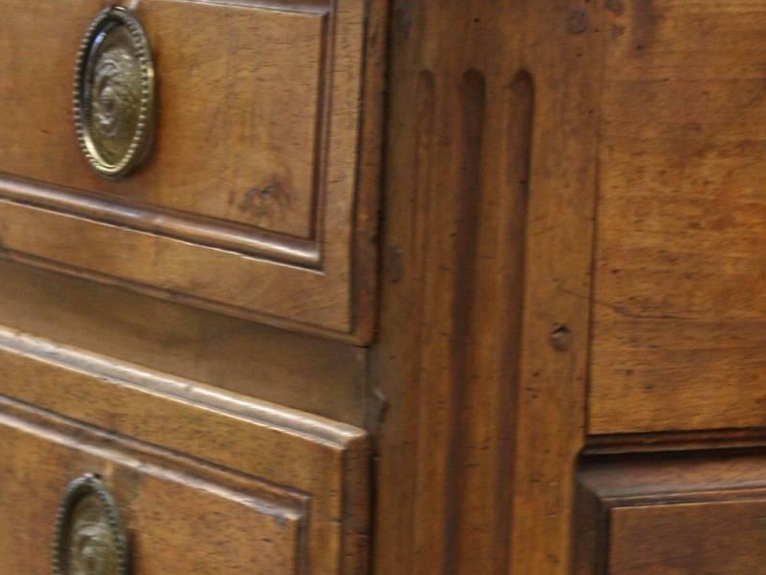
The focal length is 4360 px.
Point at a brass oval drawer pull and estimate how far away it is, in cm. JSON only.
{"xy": [117, 94], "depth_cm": 212.7}
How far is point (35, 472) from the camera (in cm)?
224.6
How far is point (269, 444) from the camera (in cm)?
205.2
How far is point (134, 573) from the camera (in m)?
2.168
